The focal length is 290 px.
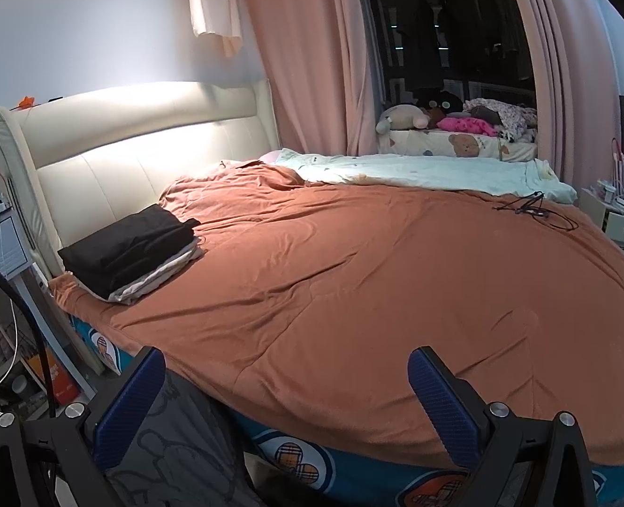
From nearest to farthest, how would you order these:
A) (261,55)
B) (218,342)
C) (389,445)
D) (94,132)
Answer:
1. (389,445)
2. (218,342)
3. (94,132)
4. (261,55)

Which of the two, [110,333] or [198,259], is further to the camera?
[198,259]

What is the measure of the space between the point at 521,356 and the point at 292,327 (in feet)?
1.142

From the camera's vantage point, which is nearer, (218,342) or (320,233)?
(218,342)

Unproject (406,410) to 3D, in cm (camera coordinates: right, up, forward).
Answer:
(11.0, -17.3, 28.4)

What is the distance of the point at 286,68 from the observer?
1.485 m

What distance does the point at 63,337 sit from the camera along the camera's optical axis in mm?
687

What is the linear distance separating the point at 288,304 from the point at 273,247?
0.251 m

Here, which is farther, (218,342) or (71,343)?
(71,343)

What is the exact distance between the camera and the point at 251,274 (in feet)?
1.960

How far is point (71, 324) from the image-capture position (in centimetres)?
67.6

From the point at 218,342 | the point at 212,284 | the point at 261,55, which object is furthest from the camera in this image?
the point at 261,55

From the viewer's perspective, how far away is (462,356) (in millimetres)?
338

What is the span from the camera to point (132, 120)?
1.102m

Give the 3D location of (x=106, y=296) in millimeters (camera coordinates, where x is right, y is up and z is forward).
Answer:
(-437, -88, 513)

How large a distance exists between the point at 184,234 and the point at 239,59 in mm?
1494

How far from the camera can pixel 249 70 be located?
1.567 meters

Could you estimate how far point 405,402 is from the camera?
0.294 meters

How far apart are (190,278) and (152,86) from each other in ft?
4.028

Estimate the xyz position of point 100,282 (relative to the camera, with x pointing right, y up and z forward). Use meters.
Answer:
(-0.448, -0.056, 0.504)

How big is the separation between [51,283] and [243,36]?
5.705ft

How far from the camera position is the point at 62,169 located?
756 millimetres

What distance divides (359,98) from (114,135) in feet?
4.316
